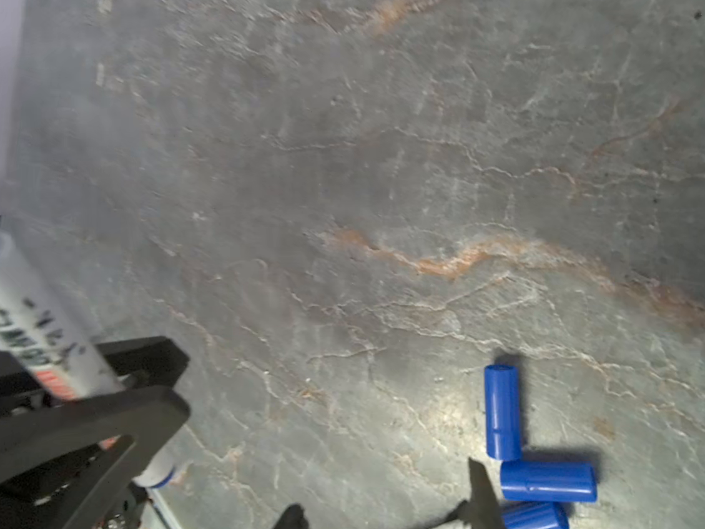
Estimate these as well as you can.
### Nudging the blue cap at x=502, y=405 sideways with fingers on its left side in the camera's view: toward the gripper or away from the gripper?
away from the gripper

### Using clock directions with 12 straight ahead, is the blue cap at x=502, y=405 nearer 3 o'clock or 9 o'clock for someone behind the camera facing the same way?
3 o'clock

